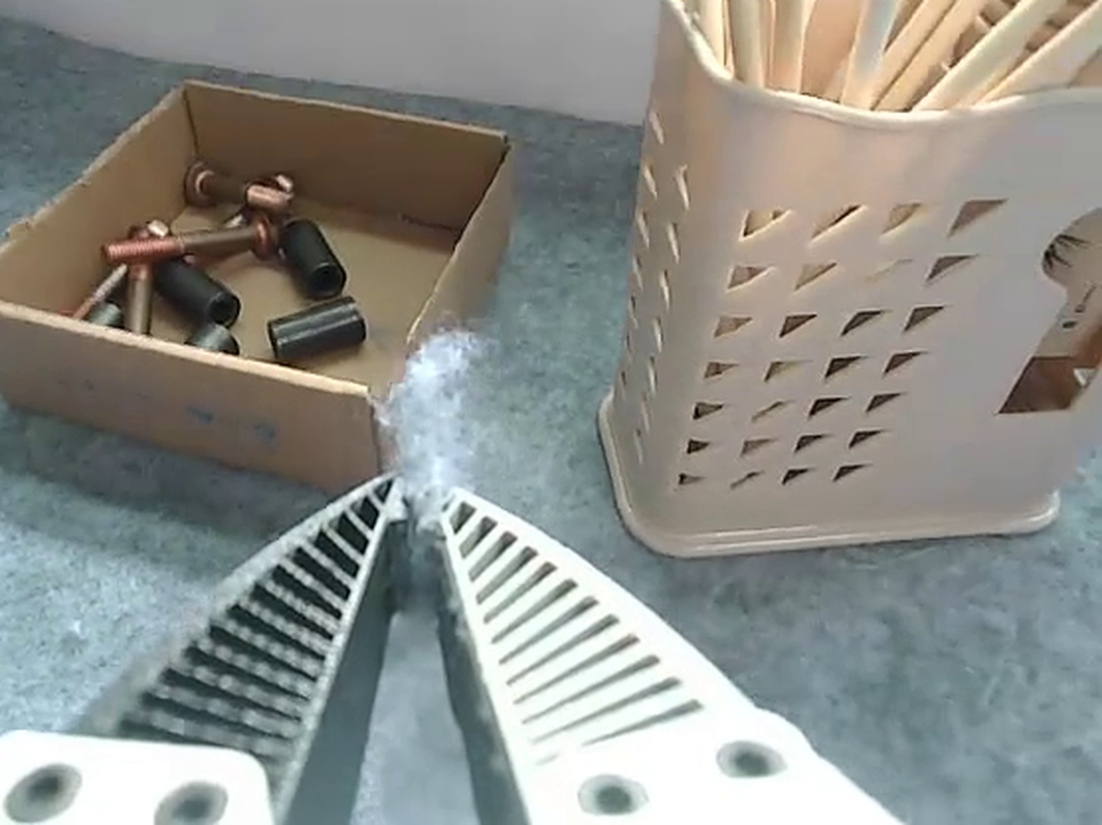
How wide does the box measure?
A) 0.161 metres
B) 0.272 metres
Answer: A
Tell me the distance between the camera and the basket.
A) 0.223 metres
B) 0.334 metres
Answer: A
